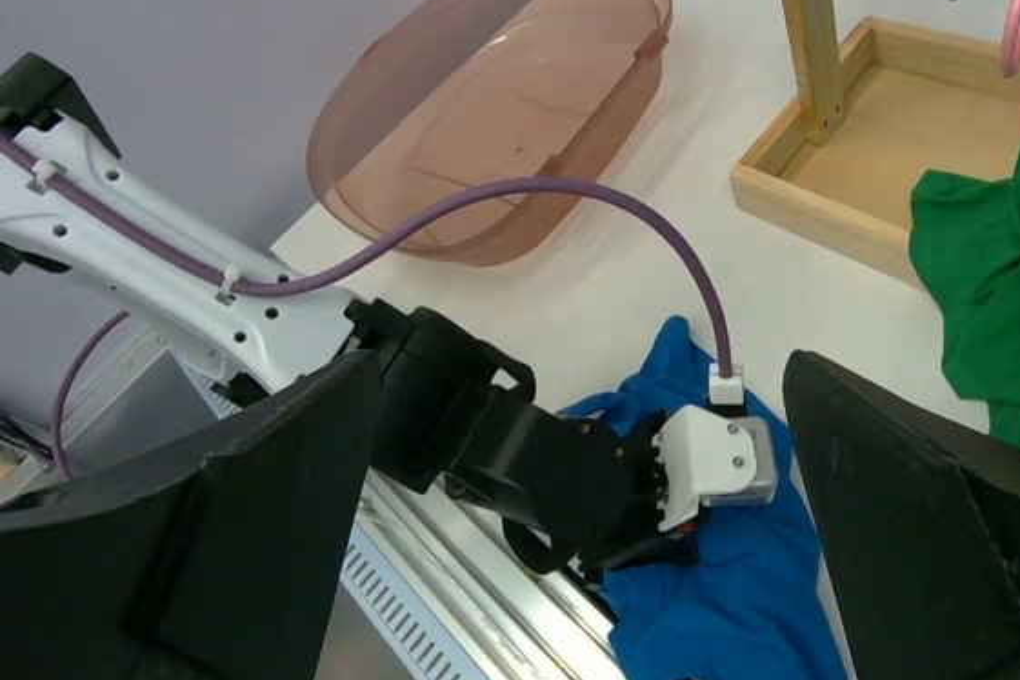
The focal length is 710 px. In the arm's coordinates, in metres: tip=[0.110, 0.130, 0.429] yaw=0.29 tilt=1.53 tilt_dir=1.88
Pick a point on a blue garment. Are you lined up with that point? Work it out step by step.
Blue garment: at (737, 624)
Where the gripper would land, going straight down: (786, 655)
Gap right in the image ≈ -0.028 m
Gap up in the image ≈ 0.019 m
Image right, in the arm's axes = (cos(yaw), sin(yaw)) = (cos(0.29), sin(0.29)) = (0.958, 0.286)
Image up, in the arm's axes = (-sin(yaw), cos(yaw)) = (-0.286, 0.958)
Move = gap right * image right + gap up * image up = -0.028 * (0.958, 0.286) + 0.019 * (-0.286, 0.958) = (-0.032, 0.010) m
Goal = tip + move = (0.110, 0.130) + (-0.032, 0.010) = (0.078, 0.140) m
Length of the move = sqrt((-0.032)^2 + 0.010^2) = 0.034 m
Lined up (within 0.02 m)? 0.034 >= 0.02, so no
